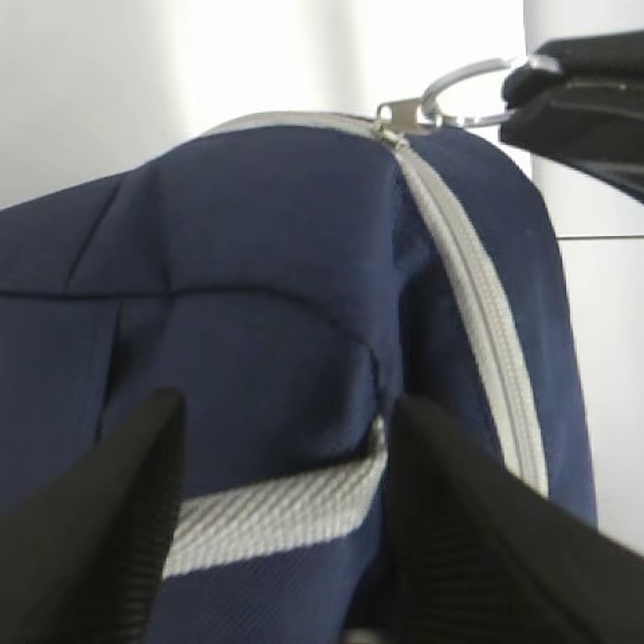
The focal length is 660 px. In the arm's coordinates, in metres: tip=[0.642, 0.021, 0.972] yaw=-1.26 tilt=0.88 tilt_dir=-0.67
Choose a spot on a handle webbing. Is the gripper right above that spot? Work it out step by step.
Handle webbing: at (271, 525)
Going straight down, the gripper lands at: (243, 464)
Gap right in the picture ≈ 0.001 m
Gap up in the picture ≈ -0.011 m
Picture right, in the arm's axes = (cos(yaw), sin(yaw)) = (cos(-1.26), sin(-1.26)) = (0.306, -0.952)
Picture up, in the arm's axes = (-sin(yaw), cos(yaw)) = (0.952, 0.306)
Move = gap right × picture right + gap up × picture up = 0.001 × (0.306, -0.952) + (-0.011) × (0.952, 0.306) = (-0.010, -0.004) m
Goal = tip + move = (0.642, 0.021) + (-0.010, -0.004) = (0.632, 0.017) m
Distance to move = √((-0.010)² + (-0.004)²) = 0.011 m
Lined up (within 0.02 m)? 0.011 < 0.02, so yes
